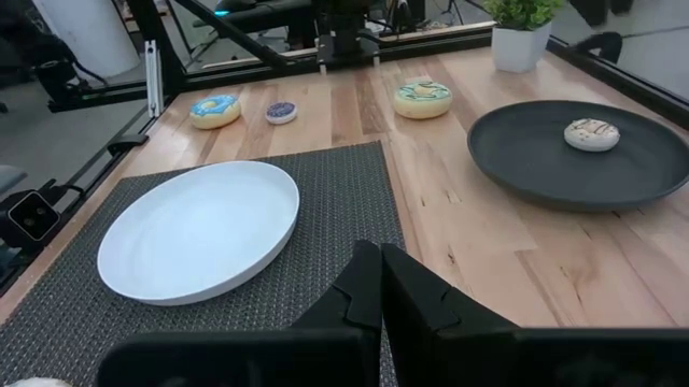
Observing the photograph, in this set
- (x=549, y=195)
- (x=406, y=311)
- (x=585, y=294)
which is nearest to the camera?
(x=406, y=311)

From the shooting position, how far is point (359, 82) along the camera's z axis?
63.8 cm

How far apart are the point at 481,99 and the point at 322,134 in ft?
0.791

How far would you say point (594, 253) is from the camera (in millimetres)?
278

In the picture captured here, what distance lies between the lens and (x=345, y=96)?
59.2 cm

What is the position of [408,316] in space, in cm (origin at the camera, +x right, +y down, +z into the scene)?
(1.3, 2.5, 7.4)

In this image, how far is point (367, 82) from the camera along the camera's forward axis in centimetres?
63.2

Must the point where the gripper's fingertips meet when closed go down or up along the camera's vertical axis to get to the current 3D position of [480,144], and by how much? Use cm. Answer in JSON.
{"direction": "up", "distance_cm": 7.6}

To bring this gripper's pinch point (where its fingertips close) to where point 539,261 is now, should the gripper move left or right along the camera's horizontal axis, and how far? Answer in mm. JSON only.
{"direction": "right", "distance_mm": 144}

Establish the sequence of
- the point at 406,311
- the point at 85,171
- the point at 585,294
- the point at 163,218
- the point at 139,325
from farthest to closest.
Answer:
the point at 85,171 → the point at 163,218 → the point at 139,325 → the point at 585,294 → the point at 406,311

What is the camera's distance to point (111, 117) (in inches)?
26.60

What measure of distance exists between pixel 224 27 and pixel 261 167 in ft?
1.381

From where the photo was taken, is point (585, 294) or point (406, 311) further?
point (585, 294)

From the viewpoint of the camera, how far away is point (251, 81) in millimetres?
709

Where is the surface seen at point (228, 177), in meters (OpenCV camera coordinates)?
(-0.139, -0.021, 0.415)

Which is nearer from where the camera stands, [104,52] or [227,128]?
[227,128]

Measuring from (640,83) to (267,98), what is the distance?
55.9 centimetres

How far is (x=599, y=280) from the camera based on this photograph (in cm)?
25.9

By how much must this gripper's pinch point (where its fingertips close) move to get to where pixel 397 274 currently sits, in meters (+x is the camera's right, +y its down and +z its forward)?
(0.002, 0.000, -0.026)

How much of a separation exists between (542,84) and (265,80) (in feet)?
1.638

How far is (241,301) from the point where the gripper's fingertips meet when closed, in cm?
21.1

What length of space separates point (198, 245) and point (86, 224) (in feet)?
0.549

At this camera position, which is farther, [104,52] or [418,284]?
[104,52]

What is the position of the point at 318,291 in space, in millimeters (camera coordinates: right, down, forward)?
(-23, 77, 283)

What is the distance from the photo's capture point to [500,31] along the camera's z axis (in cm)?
54.9

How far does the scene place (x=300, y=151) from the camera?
46.5cm

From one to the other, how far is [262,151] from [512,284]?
347 mm
